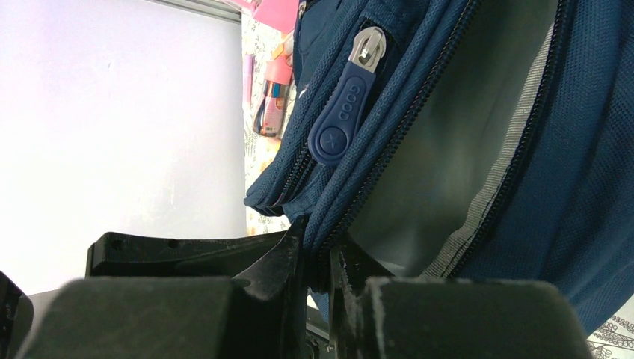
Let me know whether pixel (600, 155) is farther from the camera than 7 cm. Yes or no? Yes.
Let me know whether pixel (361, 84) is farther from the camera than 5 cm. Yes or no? Yes.
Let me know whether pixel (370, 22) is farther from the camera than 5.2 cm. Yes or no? Yes.
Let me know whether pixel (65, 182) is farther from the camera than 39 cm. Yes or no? Yes.
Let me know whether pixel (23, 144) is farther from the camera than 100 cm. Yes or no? No.
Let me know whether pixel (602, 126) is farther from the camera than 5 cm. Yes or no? Yes.
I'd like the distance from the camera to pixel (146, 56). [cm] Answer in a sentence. The photo places pixel (146, 56) at a depth of 75.2 cm.
